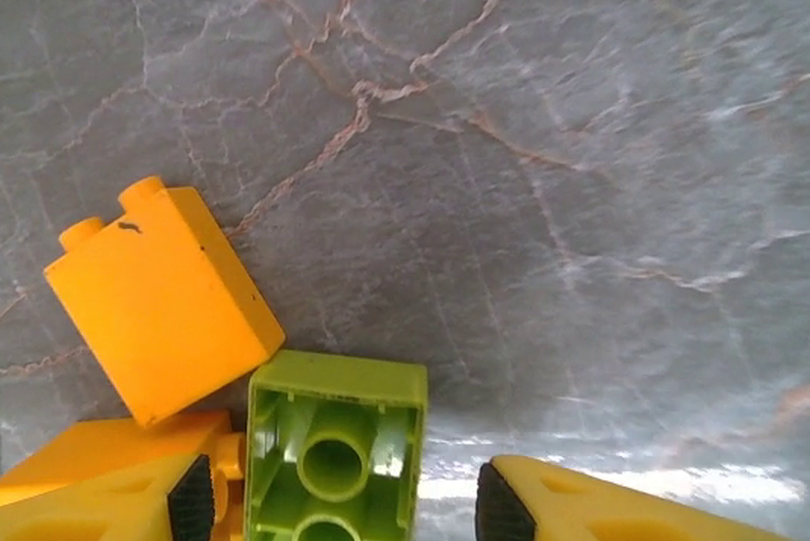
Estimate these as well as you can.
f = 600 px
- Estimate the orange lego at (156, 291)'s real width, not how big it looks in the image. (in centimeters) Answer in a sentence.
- Width-wise, the orange lego at (156, 291) comes in at 3.4 centimeters.
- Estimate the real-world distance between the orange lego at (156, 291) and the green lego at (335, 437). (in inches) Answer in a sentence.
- Taking depth into account, the orange lego at (156, 291) and the green lego at (335, 437) are 1.7 inches apart.
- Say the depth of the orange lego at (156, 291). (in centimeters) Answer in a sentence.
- From the viewpoint of this photo, the orange lego at (156, 291) is 11.4 centimeters away.
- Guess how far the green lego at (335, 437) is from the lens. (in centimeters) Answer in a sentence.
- The green lego at (335, 437) is at a depth of 10.5 centimeters.
